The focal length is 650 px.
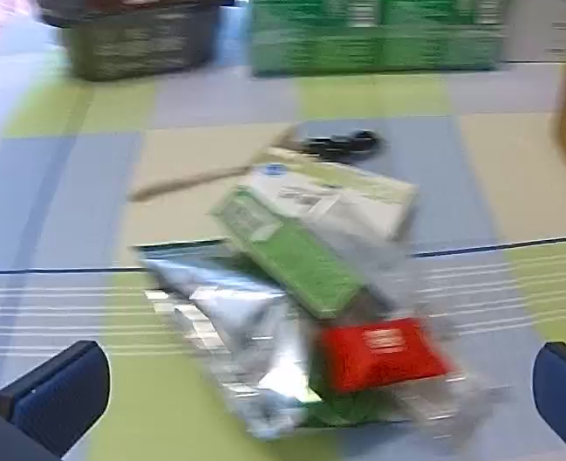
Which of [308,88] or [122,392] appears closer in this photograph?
[122,392]

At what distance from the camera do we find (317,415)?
337mm

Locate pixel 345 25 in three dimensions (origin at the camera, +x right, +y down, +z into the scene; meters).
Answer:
(0.059, -0.197, 0.603)

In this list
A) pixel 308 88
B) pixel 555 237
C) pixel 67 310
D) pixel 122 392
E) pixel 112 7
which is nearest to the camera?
pixel 122 392

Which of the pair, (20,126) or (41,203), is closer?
(41,203)

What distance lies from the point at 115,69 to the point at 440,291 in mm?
392

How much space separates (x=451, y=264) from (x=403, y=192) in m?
0.064

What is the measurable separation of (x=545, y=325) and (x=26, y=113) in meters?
0.507

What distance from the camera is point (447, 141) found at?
56.2cm

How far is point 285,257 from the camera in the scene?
39.2 cm

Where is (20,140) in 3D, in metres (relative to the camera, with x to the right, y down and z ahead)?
(-0.247, -0.081, 0.571)

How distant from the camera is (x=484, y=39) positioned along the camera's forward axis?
62.2 centimetres

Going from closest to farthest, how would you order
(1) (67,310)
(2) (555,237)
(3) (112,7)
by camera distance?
(1) (67,310) < (2) (555,237) < (3) (112,7)

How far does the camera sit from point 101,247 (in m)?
0.474

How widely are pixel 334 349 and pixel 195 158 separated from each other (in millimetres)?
255

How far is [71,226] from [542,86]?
0.483 m

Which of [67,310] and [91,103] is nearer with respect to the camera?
[67,310]

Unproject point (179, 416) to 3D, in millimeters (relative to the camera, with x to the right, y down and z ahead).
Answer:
(-62, 110, 372)

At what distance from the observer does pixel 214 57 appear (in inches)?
26.05

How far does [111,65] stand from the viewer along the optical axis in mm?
620

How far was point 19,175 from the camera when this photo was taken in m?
0.534

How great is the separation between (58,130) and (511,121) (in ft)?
1.408

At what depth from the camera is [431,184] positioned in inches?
20.56
